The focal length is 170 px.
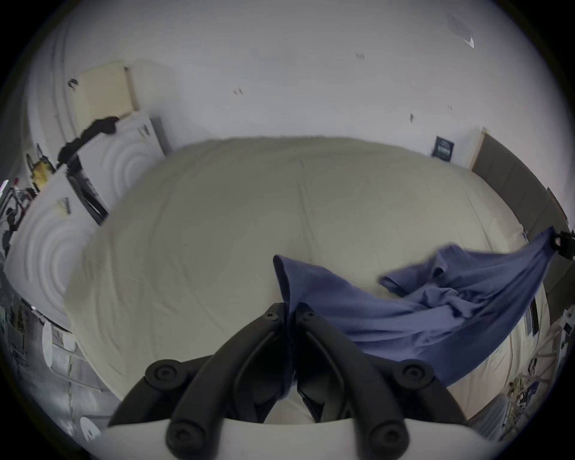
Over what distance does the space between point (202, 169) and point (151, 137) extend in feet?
2.132

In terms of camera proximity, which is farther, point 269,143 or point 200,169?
point 269,143

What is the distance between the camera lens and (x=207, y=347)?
0.223m

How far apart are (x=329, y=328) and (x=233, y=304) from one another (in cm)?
24.5

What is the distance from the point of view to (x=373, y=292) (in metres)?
0.272

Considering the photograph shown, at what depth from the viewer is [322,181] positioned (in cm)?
49.4

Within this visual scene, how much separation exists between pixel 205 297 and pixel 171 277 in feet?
0.348

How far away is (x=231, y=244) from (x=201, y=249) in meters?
0.074

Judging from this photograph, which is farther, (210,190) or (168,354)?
(210,190)

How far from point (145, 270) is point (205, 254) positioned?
18.0 centimetres

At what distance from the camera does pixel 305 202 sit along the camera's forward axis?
432mm

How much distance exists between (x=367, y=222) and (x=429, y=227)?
0.636 ft

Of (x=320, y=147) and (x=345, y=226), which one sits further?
(x=320, y=147)

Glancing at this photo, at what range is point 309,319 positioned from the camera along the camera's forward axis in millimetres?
83

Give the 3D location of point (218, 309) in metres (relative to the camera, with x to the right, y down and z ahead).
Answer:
(-0.124, 0.142, 0.269)

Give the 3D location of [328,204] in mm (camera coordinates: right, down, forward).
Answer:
(103, -66, 424)

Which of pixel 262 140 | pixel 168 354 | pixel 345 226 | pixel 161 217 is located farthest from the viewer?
pixel 262 140

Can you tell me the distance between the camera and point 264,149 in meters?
0.687

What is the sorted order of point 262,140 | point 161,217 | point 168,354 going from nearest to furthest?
1. point 168,354
2. point 161,217
3. point 262,140

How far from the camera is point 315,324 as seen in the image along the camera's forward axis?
3.10 inches

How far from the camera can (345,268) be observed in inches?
12.10

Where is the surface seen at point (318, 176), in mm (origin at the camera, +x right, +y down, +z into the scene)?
(96, -171, 516)

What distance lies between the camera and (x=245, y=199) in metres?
0.454
